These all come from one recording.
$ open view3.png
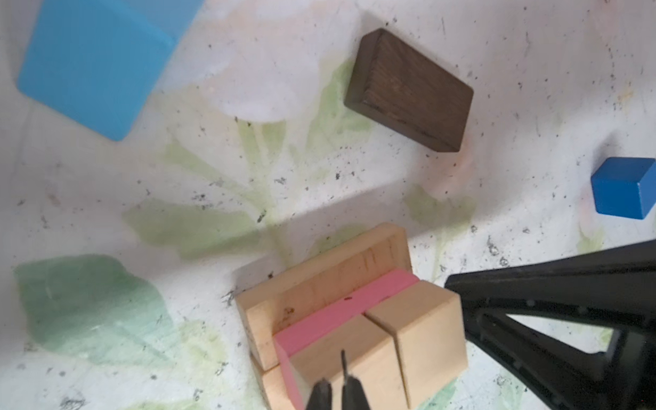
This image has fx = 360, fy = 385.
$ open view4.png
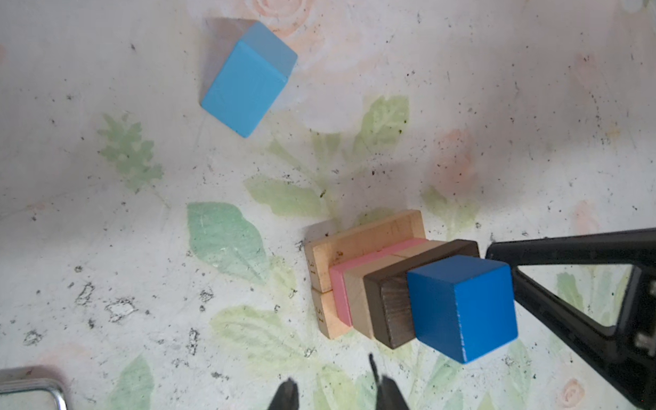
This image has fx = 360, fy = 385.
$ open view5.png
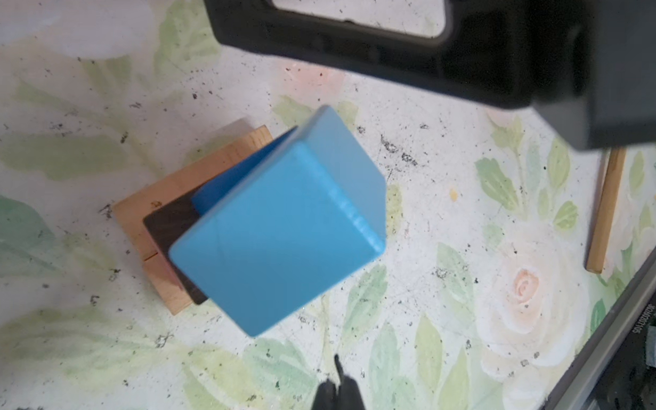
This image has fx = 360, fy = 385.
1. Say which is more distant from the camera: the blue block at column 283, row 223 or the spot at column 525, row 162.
the spot at column 525, row 162
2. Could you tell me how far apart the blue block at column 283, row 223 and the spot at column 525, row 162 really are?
~277 mm
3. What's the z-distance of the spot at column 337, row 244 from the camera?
~72 mm
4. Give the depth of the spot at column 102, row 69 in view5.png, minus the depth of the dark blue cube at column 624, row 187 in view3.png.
-82 mm
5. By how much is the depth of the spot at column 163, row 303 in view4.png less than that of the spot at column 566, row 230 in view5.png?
124 mm
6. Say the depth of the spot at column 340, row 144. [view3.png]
~153 mm
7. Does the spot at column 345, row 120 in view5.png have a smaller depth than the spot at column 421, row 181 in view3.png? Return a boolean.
false
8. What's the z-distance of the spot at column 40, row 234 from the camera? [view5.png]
~147 mm
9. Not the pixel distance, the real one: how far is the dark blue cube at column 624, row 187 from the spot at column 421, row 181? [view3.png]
~172 mm
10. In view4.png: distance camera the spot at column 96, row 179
~168 mm
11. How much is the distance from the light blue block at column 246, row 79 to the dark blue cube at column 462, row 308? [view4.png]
~135 mm
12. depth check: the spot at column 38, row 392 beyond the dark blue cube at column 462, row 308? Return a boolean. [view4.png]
true
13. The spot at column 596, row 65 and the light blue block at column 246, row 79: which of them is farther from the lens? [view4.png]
the spot at column 596, row 65
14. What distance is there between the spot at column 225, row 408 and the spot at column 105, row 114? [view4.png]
~148 mm
